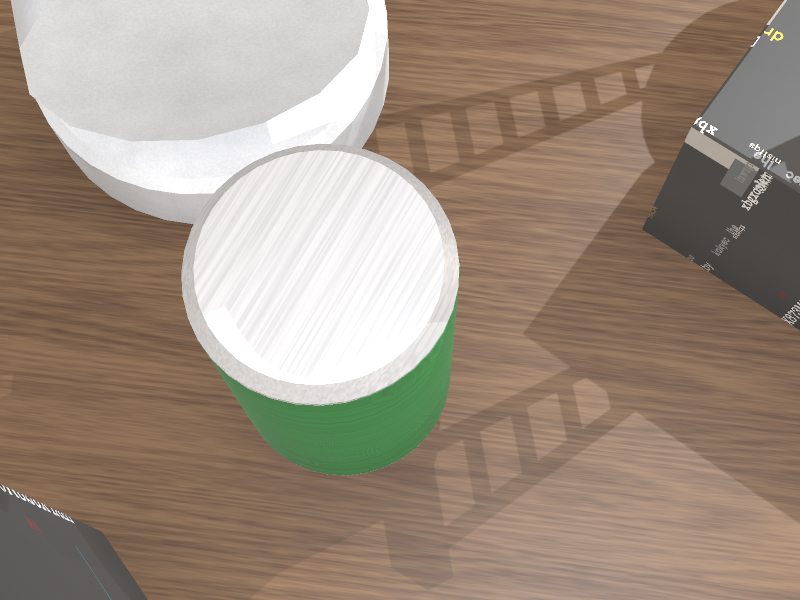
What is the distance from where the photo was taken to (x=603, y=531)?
0.37 m

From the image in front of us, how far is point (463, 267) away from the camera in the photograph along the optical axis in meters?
0.40

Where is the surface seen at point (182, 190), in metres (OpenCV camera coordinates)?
(-0.076, -0.038, 0.382)

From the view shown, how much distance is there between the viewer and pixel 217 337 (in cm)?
28.2

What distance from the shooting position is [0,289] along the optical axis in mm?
405

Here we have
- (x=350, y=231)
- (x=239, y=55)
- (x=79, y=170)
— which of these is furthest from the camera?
(x=79, y=170)

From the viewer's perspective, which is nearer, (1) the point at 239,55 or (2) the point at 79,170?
(1) the point at 239,55

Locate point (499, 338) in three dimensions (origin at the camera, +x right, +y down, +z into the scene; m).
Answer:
(0.036, 0.014, 0.395)

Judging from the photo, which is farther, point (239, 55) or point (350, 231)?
point (239, 55)

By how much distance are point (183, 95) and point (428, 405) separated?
0.401 ft

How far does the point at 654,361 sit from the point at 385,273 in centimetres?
14.4

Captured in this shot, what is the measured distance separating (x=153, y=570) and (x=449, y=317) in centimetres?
15.4

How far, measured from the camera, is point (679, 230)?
1.278 feet

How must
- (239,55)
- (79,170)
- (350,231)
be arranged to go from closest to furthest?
(350,231) → (239,55) → (79,170)

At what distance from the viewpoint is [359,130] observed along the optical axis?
0.40 meters

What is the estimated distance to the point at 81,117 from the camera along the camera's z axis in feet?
1.10

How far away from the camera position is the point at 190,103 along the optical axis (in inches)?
13.58

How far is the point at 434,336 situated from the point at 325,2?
10.4cm

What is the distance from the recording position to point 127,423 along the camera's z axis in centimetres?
38.7

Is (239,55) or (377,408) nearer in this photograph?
(377,408)

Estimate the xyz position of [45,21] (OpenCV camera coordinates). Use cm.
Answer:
(-9.3, -7.3, 28.9)

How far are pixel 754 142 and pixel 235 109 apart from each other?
0.16 m
